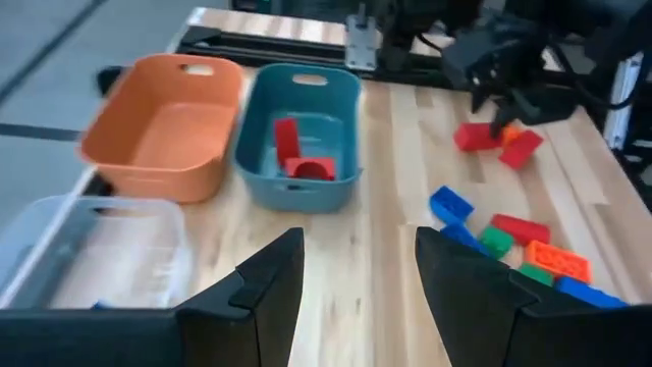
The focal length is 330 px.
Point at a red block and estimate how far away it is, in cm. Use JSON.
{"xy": [528, 230], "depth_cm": 39.4}
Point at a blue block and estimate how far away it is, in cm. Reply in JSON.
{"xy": [451, 208], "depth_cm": 40.9}
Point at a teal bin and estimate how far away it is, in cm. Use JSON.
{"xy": [309, 93], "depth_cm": 49.1}
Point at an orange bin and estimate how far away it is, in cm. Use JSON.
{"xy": [155, 141], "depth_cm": 45.5}
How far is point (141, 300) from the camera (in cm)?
32.9
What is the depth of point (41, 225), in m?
0.30
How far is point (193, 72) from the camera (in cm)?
47.1
